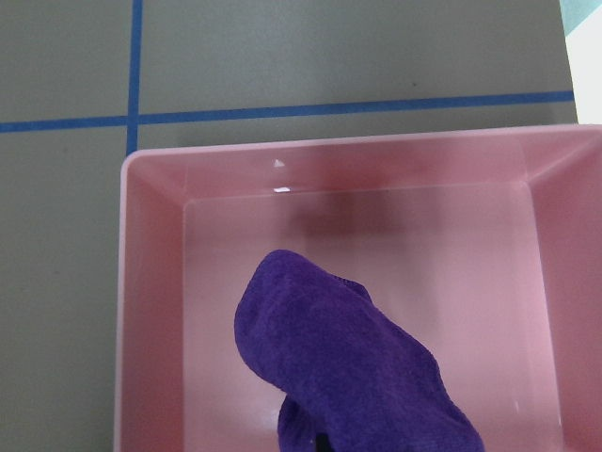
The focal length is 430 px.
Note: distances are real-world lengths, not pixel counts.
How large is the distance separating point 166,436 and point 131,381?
0.08 meters

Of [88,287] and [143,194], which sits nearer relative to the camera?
[143,194]

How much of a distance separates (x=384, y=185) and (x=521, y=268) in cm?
13.5

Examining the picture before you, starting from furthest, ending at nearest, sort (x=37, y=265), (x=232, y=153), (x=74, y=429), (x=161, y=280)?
(x=37, y=265) > (x=74, y=429) > (x=161, y=280) > (x=232, y=153)

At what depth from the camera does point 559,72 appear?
0.40 metres

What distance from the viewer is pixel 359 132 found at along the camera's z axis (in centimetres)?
39.6

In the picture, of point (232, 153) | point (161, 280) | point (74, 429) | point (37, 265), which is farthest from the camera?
point (37, 265)

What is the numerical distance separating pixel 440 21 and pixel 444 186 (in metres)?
0.16

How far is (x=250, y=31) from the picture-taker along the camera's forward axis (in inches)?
16.43

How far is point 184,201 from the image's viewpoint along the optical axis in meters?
0.38

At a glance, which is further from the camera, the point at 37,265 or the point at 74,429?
the point at 37,265

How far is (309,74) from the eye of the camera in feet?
1.34

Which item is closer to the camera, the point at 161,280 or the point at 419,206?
the point at 161,280

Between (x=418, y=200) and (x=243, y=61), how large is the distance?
20.8 cm

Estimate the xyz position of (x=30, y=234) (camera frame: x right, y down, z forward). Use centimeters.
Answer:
(-24.8, 0.9, 39.6)

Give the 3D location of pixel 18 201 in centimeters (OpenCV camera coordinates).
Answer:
(-26.3, -2.1, 40.2)

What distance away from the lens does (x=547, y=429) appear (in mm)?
348

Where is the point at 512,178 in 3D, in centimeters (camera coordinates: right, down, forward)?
(18.2, -4.0, 37.6)

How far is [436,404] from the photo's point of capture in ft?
0.61

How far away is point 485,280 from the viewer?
0.37 metres

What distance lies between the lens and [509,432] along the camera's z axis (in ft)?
1.15

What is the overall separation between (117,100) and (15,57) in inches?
4.58

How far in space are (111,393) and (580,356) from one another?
1.240 feet
